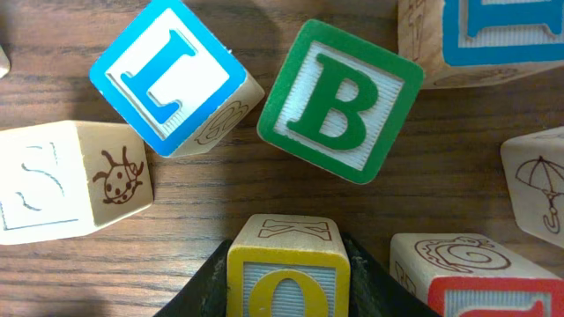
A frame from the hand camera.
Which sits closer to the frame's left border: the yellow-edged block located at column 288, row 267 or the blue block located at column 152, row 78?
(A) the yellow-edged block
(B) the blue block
(B) the blue block

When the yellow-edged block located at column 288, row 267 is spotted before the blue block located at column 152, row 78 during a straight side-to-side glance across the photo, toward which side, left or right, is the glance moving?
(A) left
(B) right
(A) left

